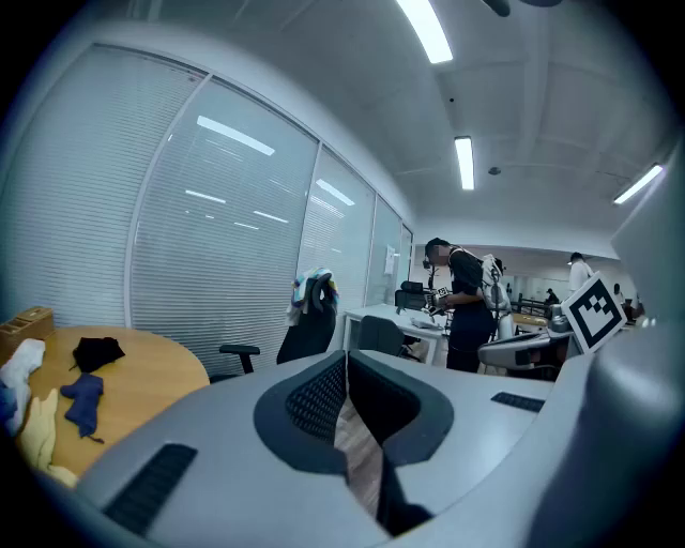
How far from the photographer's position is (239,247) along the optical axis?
86.2 centimetres

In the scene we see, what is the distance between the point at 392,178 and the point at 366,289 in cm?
190.8

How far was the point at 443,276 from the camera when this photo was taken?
3278mm

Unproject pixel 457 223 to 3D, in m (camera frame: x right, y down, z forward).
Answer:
(2.620, -1.154, 3.178)

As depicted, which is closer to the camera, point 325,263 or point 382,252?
point 325,263

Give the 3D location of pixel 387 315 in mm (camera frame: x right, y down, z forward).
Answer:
(486, 459, 1699)

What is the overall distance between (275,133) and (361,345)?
6.298 feet

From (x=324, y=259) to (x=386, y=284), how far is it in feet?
4.734

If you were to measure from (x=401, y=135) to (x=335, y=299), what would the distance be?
290.0 centimetres

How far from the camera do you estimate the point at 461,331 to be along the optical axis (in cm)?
90.0

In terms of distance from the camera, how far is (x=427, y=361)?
3.765ft

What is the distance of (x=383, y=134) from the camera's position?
82.16 inches

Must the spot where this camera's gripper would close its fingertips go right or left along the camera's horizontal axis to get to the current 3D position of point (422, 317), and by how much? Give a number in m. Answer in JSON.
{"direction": "right", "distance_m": 0.819}

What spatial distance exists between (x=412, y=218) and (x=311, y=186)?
2866 mm

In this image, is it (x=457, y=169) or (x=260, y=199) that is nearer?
(x=260, y=199)

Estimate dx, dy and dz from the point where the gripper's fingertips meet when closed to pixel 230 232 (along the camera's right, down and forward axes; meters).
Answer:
(-0.661, -0.288, 0.702)

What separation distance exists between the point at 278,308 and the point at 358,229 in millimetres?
1192

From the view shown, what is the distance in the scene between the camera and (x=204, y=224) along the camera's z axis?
68.9 centimetres

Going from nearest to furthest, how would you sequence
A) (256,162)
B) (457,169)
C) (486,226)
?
1. (256,162)
2. (457,169)
3. (486,226)

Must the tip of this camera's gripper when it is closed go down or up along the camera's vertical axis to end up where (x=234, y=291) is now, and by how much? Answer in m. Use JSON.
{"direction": "down", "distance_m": 0.057}

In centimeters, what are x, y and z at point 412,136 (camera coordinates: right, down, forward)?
(112.7, -223.5, 204.8)

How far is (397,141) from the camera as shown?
223.2cm

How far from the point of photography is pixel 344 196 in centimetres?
155.2

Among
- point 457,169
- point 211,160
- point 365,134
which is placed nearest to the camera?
point 211,160

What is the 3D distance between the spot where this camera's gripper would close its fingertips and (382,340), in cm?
137.3

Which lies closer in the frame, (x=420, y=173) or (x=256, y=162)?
(x=256, y=162)

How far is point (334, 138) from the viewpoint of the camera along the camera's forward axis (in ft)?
4.367
